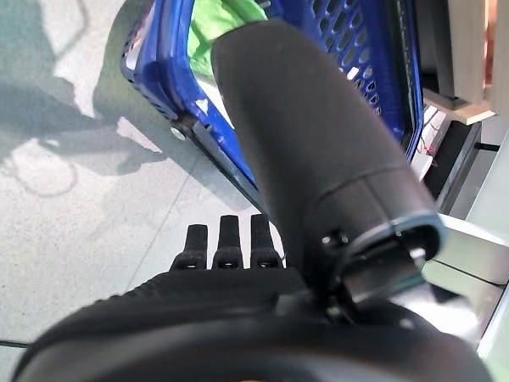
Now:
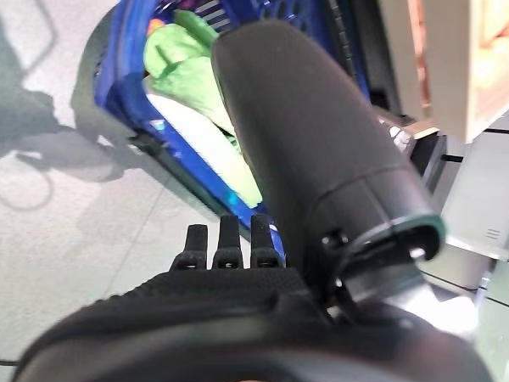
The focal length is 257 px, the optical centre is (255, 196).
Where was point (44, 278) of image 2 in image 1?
[73, 264]
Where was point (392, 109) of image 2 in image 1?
[440, 92]
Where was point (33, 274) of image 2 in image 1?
[62, 260]
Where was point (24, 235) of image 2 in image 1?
[53, 222]
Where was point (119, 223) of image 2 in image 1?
[145, 211]
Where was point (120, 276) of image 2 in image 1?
[145, 263]
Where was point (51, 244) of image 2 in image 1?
[79, 230]
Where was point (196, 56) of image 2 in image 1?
hidden
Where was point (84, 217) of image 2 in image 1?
[111, 204]
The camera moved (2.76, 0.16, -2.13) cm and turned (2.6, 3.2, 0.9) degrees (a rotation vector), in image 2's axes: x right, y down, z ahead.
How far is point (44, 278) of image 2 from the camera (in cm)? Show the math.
Match in image 1: (73, 264)
Lens distortion: small
Corrected for the turn = (73, 264) rotated by (-2.6, -3.2, -0.9) degrees = (49, 283)
Disparity in x = 49 − 44 = 5 px, too small to triangulate
Estimated depth ≈ 44.6 cm
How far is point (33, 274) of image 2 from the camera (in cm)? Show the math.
Match in image 1: (62, 260)
Lens distortion: small
Corrected for the turn = (62, 260) rotated by (-2.6, -3.2, -0.9) degrees = (37, 279)
Disparity in y = 279 − 274 = 5 px, too small to triangulate
Estimated depth ≈ 43.4 cm
